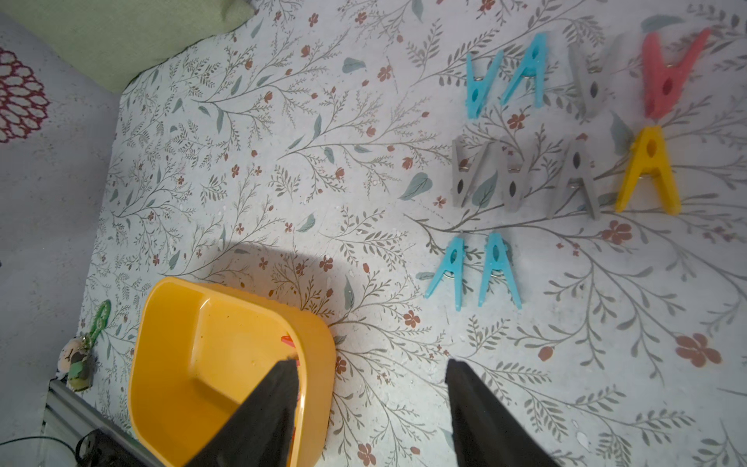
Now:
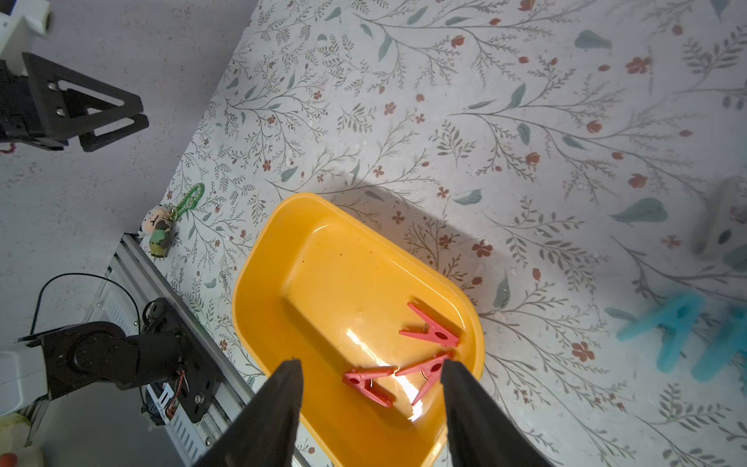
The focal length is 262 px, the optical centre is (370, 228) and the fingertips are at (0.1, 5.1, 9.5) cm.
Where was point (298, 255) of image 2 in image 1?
[195, 333]
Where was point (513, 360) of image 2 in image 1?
[370, 350]
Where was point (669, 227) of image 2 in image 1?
[435, 191]
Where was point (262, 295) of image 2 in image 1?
[169, 385]
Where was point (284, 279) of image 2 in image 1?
[188, 361]
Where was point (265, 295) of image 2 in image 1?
[172, 384]
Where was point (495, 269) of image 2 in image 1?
[338, 277]
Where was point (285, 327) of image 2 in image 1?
[199, 405]
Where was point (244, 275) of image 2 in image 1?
[134, 378]
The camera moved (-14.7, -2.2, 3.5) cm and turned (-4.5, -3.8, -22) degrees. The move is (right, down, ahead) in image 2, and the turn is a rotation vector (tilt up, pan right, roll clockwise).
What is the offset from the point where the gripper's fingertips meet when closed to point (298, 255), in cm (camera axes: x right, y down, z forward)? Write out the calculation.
Match in image 1: (195, 333)
Lens distortion: small
Corrected for the turn = (195, 333) rotated by (4.5, 3.8, 22) degrees = (201, 242)
Parallax in x = 201 − 298 = -97 px
Pixels from centre = 201 − 370 = -169 px
Depth = (focal length × move right − pixels from centre × move ahead) / parallax = (262 × (-14.7) − (-169) × 3.5) / (-97) = (-3851.4 − (-591.5)) / (-97) = -3259.9 / (-97) = 33.6 cm
Right of the camera ≈ -9.2 cm
Down from the camera ≈ 3.2 cm
Offset = (right, down, depth) − fingertips = (-9.2, 3.2, 33.6) − (0.1, 5.1, 9.5) = (-9.3, -1.9, 24.1) cm
Between the fingers? no
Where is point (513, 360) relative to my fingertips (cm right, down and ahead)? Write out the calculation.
Match in image 1: (370, 350)
Lens distortion: small
Corrected for the turn = (370, 350) rotated by (4.5, 3.8, 22) degrees = (346, 321)
Parallax in x = 346 − 513 = -167 px
Pixels from centre = 346 − 370 = -24 px
Depth = (focal length × move right − pixels from centre × move ahead) / parallax = (262 × (-14.7) − (-24) × 3.5) / (-167) = (-3851.4 − (-84)) / (-167) = -3767.4 / (-167) = 22.6 cm
Right of the camera ≈ 12.4 cm
Down from the camera ≈ 10.7 cm
Offset = (right, down, depth) − fingertips = (12.4, 10.7, 22.6) − (0.1, 5.1, 9.5) = (12.3, 5.6, 13.1) cm
Between the fingers? no
